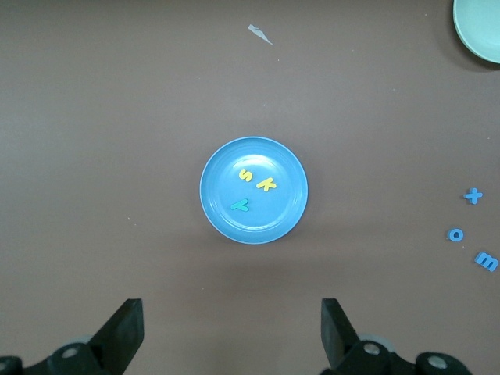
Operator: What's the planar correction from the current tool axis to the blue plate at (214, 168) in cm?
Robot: Left by 6.1 centimetres; up by 6.9 centimetres.
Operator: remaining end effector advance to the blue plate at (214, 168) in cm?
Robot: Approximately 40.6 centimetres.
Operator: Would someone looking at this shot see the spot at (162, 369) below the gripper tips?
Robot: Yes.
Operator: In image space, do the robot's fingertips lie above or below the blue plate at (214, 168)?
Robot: Below.
